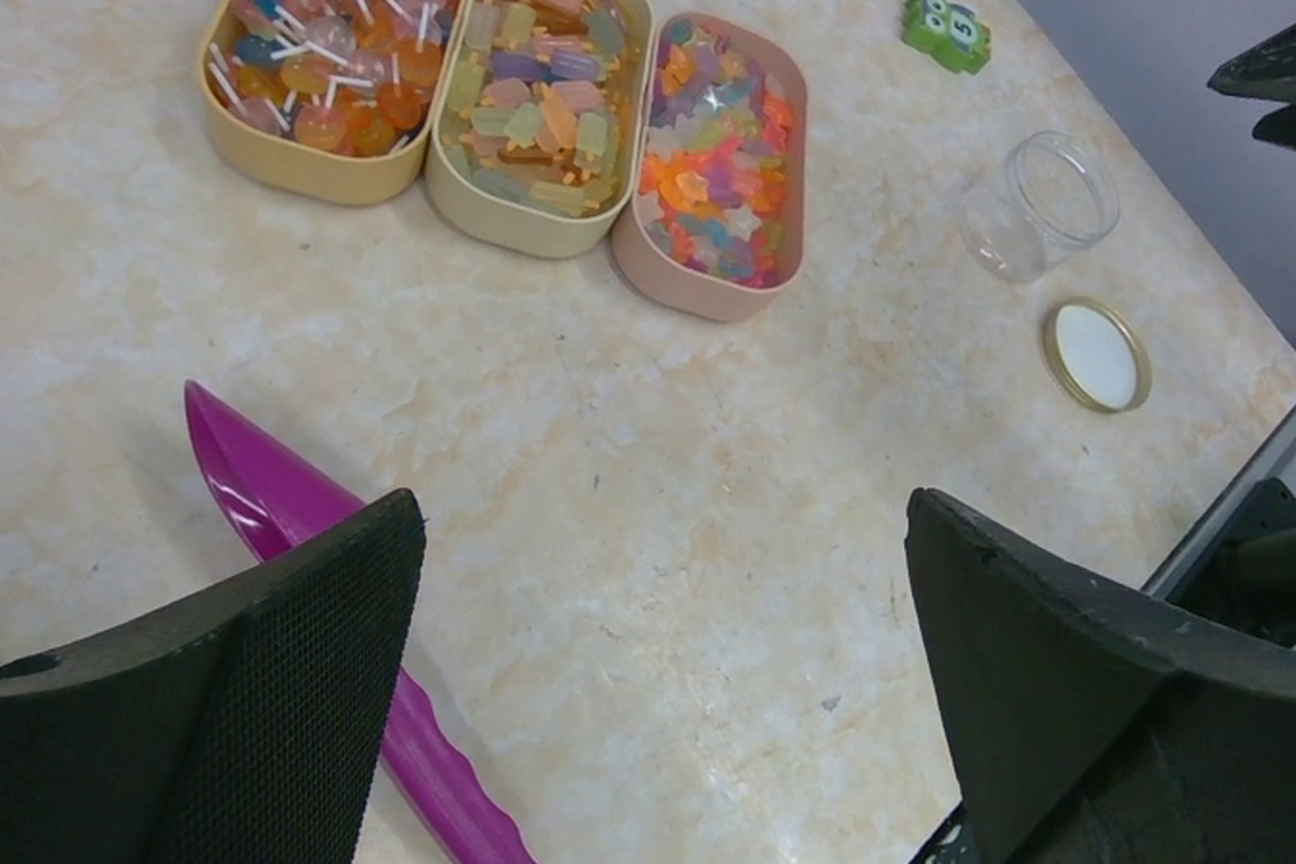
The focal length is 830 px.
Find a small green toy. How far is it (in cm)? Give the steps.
Location: (947, 33)
Endpoints: (904, 5), (987, 57)
Size in pixels = √((987 - 904)² + (57 - 5)²) = 98 px
Real size ≈ 7.5 cm
Depth = focal length × real size / size in pixels = 830 × 7.5 / 98 = 63.5 cm
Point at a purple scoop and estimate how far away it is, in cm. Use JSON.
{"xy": [281, 500], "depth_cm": 29.3}
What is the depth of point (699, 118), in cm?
48.1
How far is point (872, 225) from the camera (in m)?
0.54
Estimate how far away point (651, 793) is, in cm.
35.6
